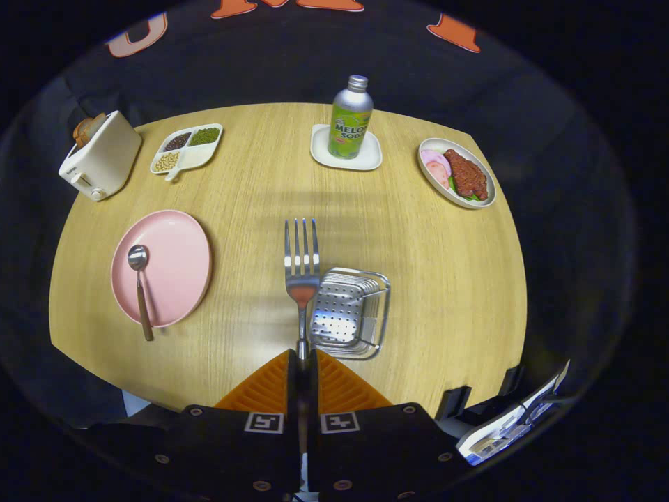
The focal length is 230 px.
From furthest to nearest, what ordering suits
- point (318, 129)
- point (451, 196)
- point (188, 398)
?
point (318, 129) > point (451, 196) > point (188, 398)

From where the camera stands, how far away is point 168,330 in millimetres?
264

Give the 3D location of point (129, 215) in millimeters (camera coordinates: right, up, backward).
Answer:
(-402, 89, -314)

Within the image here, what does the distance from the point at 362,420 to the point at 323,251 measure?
0.938 feet

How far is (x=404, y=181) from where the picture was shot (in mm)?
400

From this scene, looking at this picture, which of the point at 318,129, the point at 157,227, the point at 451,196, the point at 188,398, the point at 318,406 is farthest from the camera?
the point at 318,129

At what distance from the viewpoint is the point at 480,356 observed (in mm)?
303

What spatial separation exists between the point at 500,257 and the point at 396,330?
283 millimetres

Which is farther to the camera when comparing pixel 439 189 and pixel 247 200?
pixel 439 189

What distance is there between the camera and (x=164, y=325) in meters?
0.241

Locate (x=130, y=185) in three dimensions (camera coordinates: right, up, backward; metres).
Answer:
(-0.447, 0.182, -0.338)

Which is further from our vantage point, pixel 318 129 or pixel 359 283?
pixel 318 129

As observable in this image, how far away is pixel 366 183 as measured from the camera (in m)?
0.388

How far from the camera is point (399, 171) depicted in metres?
0.408

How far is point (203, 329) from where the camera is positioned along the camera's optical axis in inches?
10.81

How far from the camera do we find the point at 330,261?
0.332m

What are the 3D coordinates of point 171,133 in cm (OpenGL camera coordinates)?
(-40.8, 36.6, -40.4)

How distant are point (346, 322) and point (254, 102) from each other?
0.697m

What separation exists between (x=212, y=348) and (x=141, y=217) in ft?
1.033

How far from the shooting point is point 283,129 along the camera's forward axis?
42.4cm

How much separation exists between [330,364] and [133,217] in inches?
18.30

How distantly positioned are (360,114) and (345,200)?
16.5 cm

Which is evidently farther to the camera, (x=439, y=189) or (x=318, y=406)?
(x=439, y=189)
